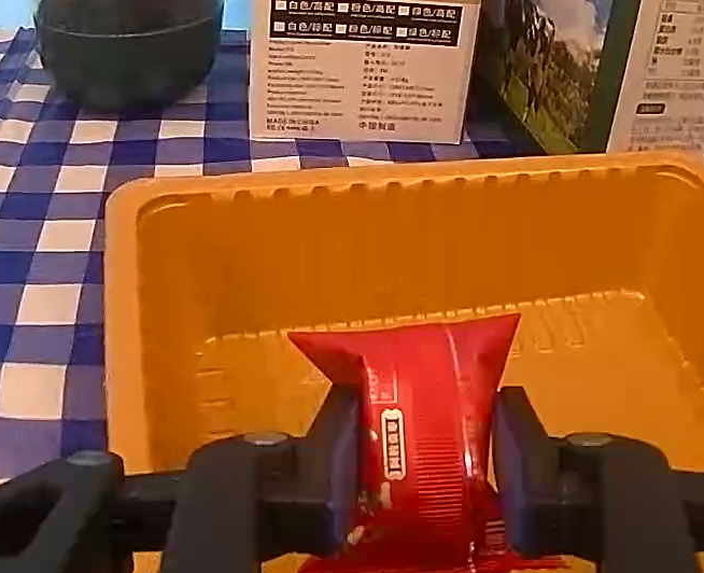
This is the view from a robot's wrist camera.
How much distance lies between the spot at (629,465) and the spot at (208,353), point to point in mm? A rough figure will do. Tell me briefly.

Somewhere around 259 millimeters.

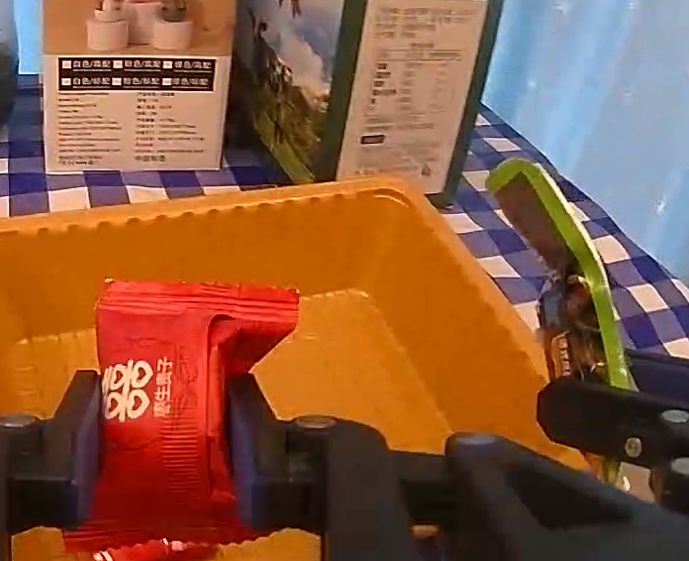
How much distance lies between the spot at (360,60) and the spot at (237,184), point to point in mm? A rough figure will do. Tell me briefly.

Somewhere around 146 millimeters.

